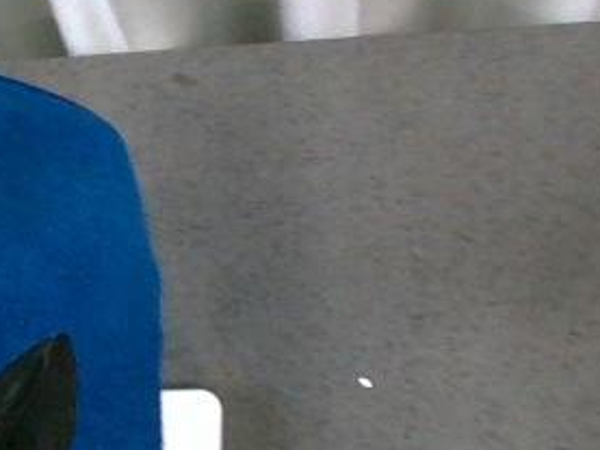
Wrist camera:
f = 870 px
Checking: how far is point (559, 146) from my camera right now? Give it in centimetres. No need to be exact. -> It's 50 cm away.
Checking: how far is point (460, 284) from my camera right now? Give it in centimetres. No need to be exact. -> It's 45 cm away.
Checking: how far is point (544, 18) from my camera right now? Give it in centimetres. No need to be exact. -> It's 56 cm away.
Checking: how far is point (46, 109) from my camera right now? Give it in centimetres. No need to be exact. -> It's 34 cm away.
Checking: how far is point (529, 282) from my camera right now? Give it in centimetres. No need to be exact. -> It's 45 cm away.
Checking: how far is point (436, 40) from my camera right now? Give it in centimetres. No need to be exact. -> It's 55 cm away.
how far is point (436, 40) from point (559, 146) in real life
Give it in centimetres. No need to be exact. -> Roughly 11 cm.
